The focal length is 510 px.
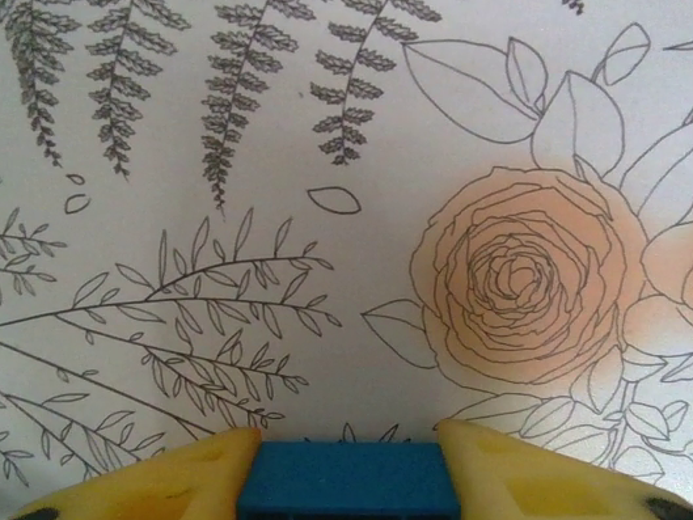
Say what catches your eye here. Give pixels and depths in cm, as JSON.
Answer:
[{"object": "blue brick", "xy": [349, 504], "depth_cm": 7.4}]

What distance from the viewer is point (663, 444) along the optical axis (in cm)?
9.2

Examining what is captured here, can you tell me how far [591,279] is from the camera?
0.291 feet

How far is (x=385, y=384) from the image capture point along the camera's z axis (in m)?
0.093

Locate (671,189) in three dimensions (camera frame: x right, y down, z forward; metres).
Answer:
(0.055, -0.012, 0.086)

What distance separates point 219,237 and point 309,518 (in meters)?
0.048

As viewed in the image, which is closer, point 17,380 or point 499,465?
point 499,465

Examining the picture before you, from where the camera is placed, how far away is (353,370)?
9.3cm

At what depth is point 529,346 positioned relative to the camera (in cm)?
9.1

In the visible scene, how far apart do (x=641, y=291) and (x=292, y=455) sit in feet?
0.219

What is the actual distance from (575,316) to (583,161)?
2.7cm

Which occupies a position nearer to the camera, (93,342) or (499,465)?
(499,465)

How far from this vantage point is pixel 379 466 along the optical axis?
0.083m

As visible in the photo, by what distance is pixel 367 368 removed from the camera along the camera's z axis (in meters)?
0.092

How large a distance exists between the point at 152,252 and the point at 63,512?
0.143 ft

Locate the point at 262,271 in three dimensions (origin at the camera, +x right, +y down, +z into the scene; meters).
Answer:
(-0.015, 0.002, 0.091)

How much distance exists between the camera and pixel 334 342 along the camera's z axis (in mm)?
92
